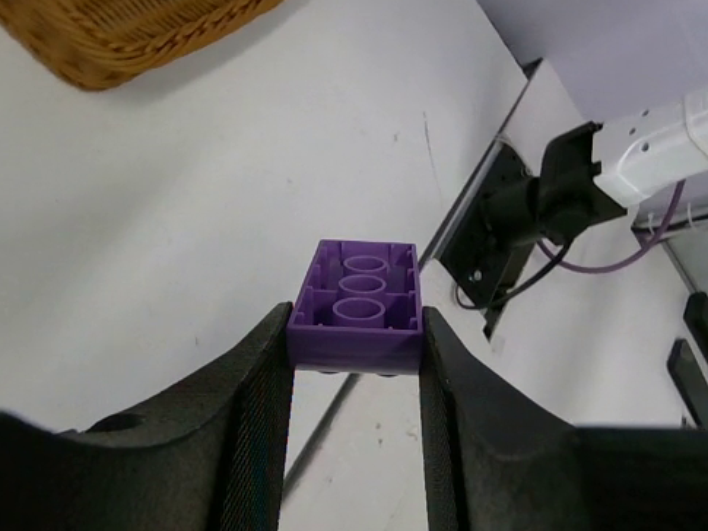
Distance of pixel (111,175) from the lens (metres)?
0.367 metres
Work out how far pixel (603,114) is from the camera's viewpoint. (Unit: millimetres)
771 millimetres
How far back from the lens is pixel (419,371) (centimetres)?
13.3 centimetres
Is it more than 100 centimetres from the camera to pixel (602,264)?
no
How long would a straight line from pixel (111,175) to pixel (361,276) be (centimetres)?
26.5 centimetres
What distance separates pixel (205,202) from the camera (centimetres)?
40.4 centimetres
